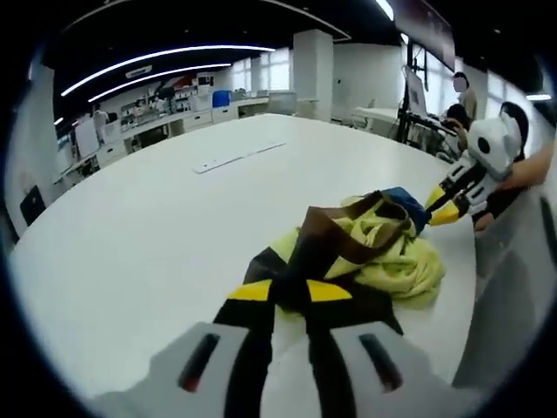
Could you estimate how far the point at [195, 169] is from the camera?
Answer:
The distance from the camera to the point at [195, 169] comes out to 16.6 inches.
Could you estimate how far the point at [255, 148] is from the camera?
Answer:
The distance from the camera to the point at [255, 148] comes out to 20.9 inches.
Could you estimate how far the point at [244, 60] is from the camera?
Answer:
The distance from the camera to the point at [244, 60] comes out to 205.6 inches.
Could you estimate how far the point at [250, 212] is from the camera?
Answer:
The distance from the camera to the point at [250, 212] comes out to 11.1 inches.
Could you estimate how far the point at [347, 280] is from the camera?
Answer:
The distance from the camera to the point at [347, 280] comes out to 5.9 inches.
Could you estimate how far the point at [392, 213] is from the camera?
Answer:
The distance from the camera to the point at [392, 213] comes out to 7.1 inches.
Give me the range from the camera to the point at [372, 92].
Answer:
By my estimate, the point at [372, 92] is 156.1 inches from the camera.
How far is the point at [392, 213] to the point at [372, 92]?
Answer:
The segment joining the point at [392, 213] and the point at [372, 92] has a length of 210.1 inches.
